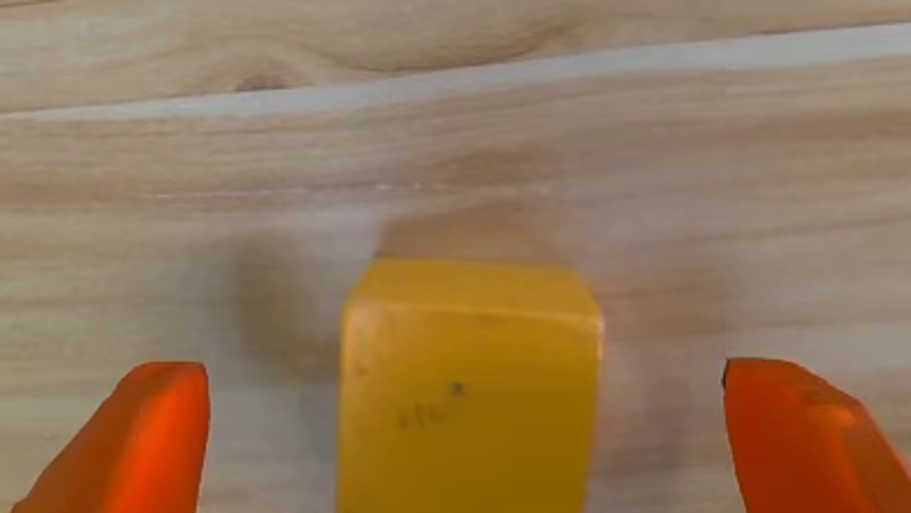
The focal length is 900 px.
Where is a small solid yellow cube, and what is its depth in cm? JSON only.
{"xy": [468, 404], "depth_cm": 13.6}
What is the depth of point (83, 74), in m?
0.164
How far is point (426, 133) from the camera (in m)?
0.164
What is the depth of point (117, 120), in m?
0.166
